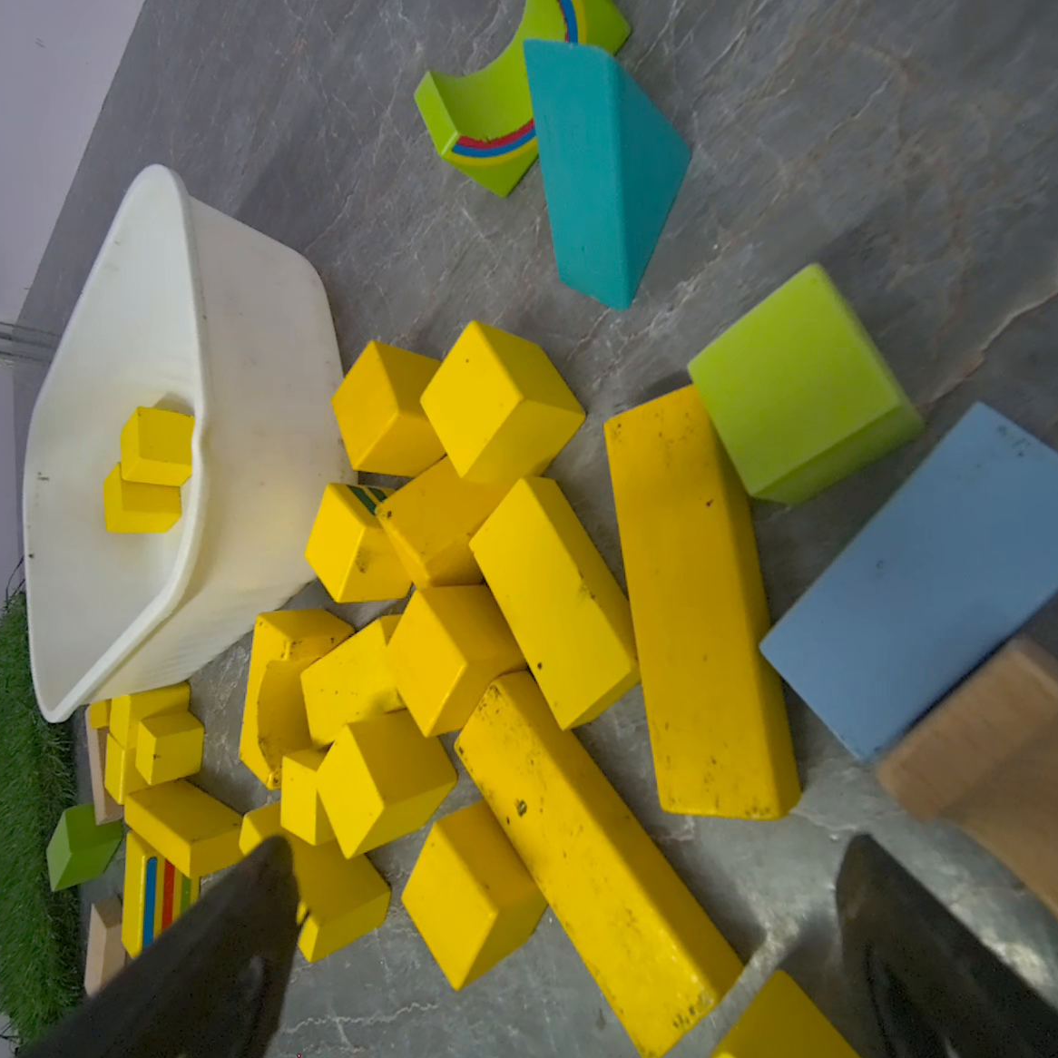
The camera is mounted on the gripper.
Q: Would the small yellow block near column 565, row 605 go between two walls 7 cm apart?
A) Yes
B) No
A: A
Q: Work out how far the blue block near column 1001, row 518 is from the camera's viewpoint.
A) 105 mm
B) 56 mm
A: A
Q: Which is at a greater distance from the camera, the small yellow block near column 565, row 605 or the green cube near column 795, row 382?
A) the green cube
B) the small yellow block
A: B
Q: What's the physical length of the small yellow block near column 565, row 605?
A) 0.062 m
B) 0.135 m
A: A
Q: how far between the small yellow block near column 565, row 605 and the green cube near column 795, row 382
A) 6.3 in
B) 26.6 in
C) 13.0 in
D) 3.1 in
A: D
